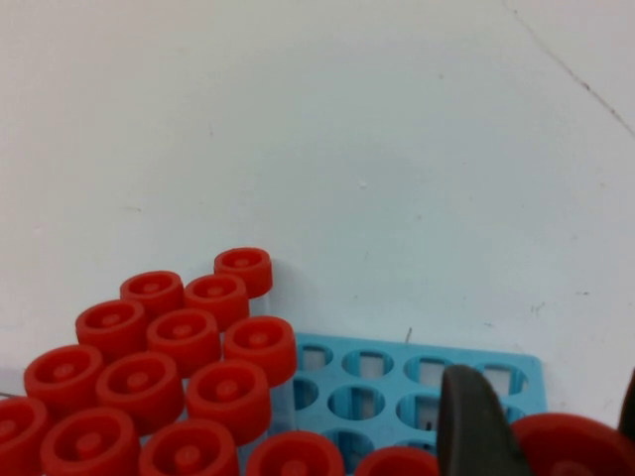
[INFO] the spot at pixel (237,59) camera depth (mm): 268
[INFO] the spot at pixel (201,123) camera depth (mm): 281
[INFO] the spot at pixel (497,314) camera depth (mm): 287
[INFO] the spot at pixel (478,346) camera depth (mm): 295
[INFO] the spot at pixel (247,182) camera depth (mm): 288
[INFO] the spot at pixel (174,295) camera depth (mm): 262
